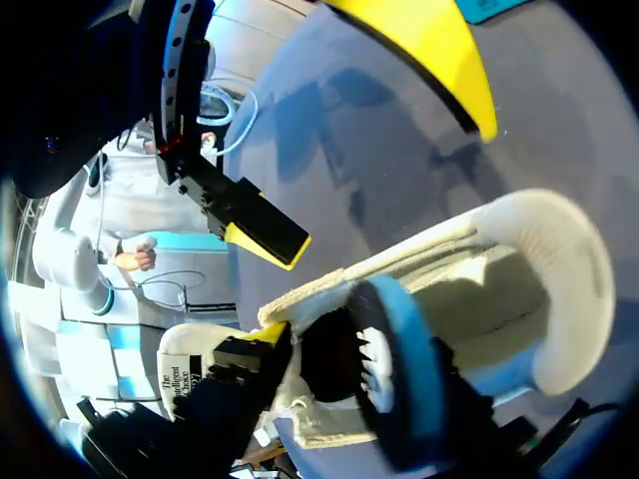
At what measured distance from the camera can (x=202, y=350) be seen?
82mm

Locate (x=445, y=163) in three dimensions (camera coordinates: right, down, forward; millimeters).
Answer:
(86, -63, 136)

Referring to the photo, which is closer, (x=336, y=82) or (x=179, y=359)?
(x=179, y=359)

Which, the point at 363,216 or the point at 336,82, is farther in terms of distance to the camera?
the point at 336,82

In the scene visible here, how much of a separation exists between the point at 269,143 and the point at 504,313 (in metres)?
0.426

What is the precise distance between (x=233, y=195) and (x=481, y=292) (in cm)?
16.0

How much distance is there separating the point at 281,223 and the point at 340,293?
0.043 metres

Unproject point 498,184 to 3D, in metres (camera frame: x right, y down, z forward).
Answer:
(0.114, -0.042, 0.107)

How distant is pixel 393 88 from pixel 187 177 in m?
0.204

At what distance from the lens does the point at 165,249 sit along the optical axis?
5.947ft

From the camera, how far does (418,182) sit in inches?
6.06

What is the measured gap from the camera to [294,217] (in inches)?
10.87

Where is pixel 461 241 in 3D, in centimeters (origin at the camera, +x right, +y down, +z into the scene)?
(4.3, -0.1, 6.1)

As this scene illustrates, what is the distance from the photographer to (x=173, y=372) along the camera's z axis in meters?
0.071

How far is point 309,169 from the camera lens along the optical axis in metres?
0.258

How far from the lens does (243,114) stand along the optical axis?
542 millimetres

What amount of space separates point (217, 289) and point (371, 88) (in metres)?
2.400

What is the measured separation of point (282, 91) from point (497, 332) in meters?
0.510

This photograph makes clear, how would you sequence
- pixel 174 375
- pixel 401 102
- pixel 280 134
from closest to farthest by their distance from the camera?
pixel 174 375 → pixel 401 102 → pixel 280 134

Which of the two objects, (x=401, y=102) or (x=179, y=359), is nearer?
(x=179, y=359)

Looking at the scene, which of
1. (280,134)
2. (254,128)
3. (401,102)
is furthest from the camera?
(254,128)

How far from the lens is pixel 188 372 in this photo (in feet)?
0.250

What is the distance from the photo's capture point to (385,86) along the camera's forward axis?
17.2 cm
